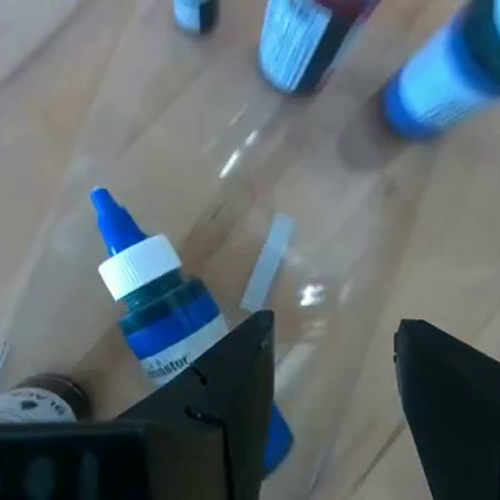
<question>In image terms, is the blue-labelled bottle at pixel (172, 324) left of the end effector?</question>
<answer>Yep.</answer>
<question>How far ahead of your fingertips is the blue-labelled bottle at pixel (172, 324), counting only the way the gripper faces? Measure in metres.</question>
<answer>About 0.046 m.</answer>
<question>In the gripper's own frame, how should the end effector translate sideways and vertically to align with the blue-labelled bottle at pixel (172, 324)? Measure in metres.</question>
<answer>0.055 m to the left, 0.023 m down.</answer>
